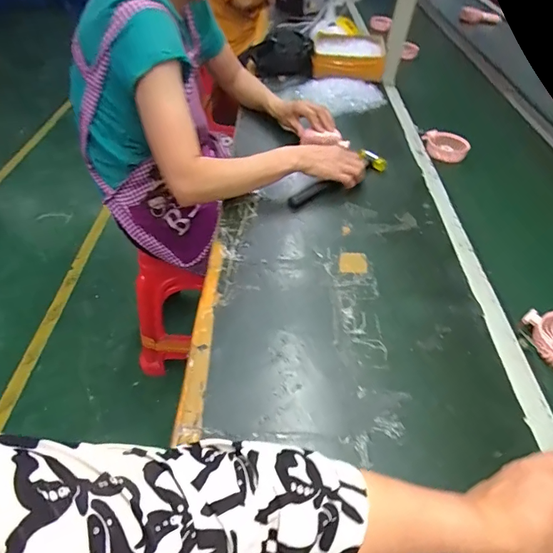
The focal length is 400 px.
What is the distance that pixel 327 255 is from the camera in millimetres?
639

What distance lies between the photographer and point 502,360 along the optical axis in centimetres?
50.2

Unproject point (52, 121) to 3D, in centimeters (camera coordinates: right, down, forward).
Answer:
(-116.6, -80.8, 207.7)

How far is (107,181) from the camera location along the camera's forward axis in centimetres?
81.0

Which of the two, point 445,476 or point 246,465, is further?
point 445,476

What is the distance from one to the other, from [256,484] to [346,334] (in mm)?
301

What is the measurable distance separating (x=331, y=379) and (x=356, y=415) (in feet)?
0.174

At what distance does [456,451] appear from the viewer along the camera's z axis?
0.438 m

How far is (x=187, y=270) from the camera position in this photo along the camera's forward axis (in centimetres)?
97.9

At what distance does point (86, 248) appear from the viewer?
1551 millimetres

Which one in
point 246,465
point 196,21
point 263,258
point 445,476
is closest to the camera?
point 246,465

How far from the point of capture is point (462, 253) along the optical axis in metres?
0.636

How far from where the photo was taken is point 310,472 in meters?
0.291

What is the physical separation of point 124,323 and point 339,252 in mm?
1068

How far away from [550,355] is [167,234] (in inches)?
27.75

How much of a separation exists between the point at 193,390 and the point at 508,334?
423mm

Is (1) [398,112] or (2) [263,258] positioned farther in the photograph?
(1) [398,112]

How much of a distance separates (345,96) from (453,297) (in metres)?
0.639

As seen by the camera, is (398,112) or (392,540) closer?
(392,540)

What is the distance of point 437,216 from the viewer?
0.702 meters

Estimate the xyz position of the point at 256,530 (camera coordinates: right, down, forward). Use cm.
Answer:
(-1.3, 15.9, 25.0)

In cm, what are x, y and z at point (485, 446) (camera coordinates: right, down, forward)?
(23.0, 18.6, 43.8)

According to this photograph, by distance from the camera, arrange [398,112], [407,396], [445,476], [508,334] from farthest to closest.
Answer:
[398,112]
[508,334]
[407,396]
[445,476]
